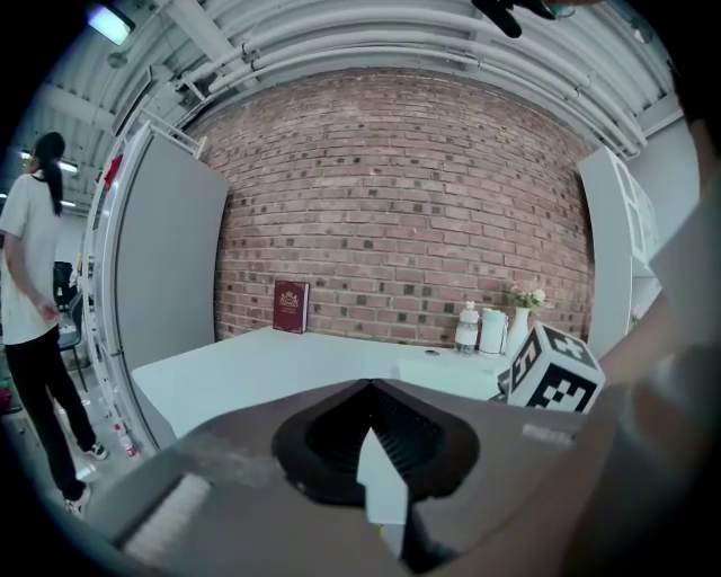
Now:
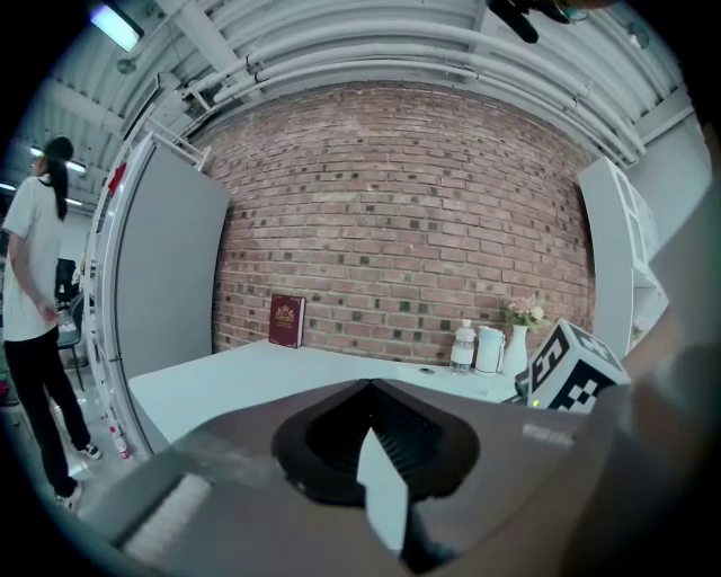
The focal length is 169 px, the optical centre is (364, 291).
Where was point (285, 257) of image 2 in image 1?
[287, 243]
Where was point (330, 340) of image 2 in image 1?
[335, 325]
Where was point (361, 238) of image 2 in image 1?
[364, 222]
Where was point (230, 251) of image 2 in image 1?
[230, 240]
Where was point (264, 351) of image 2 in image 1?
[268, 338]
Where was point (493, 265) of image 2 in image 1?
[496, 249]
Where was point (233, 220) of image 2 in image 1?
[233, 208]
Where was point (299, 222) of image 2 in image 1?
[300, 208]
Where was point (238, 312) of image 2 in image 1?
[240, 301]
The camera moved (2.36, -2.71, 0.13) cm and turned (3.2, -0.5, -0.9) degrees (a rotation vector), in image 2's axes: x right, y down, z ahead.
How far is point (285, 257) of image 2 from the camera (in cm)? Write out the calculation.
Match in image 1: (287, 243)
Lens distortion: small
Corrected for the turn = (287, 243) rotated by (-3.2, 0.5, 0.9) degrees = (291, 252)
Disparity in x = 291 − 285 = 6 px, too small to triangulate
Depth by eye ≈ 74.5 cm
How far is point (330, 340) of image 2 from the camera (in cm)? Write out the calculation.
Match in image 1: (335, 325)
Lens distortion: small
Corrected for the turn = (335, 325) rotated by (-3.2, 0.5, 0.9) degrees = (336, 334)
Disparity in x = 336 − 330 = 6 px, too small to triangulate
Depth by eye ≈ 70.8 cm
